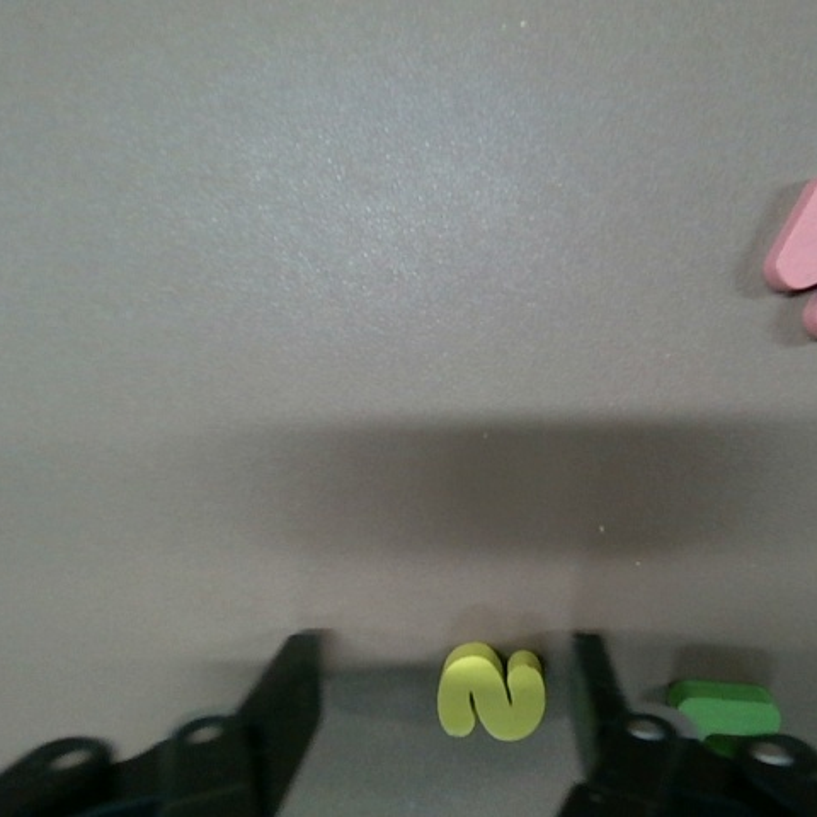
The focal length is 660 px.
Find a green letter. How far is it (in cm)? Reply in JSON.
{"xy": [722, 707], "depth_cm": 14.7}
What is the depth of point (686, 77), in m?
0.138
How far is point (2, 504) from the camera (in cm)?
15.3
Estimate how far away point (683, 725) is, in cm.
14.7
